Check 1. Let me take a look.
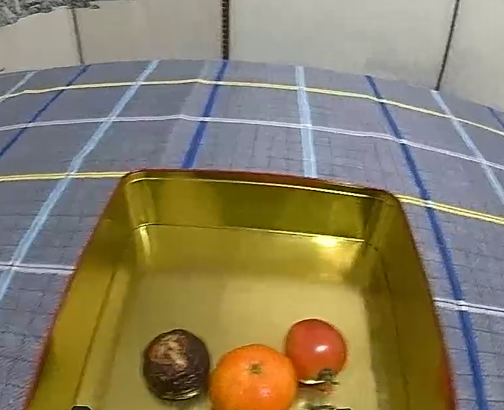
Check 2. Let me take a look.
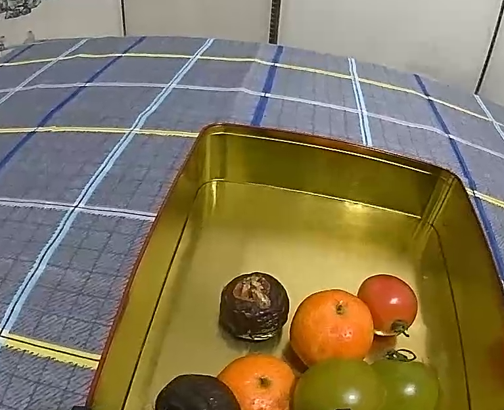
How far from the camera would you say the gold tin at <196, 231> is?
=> Measured from the camera, the gold tin at <196, 231> is 251 millimeters away.
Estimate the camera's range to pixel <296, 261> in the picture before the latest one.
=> Measured from the camera, pixel <296, 261> in the picture before the latest one is 260 millimeters away.
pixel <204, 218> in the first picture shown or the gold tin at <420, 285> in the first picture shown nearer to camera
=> Out of pixel <204, 218> in the first picture shown and the gold tin at <420, 285> in the first picture shown, closest to the camera is the gold tin at <420, 285> in the first picture shown.
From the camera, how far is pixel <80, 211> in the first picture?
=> Pixel <80, 211> in the first picture has a depth from the camera of 292 millimeters.
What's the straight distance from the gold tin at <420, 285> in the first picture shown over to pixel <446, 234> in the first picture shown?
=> The direct distance between the gold tin at <420, 285> in the first picture shown and pixel <446, 234> in the first picture shown works out to 125 millimeters.
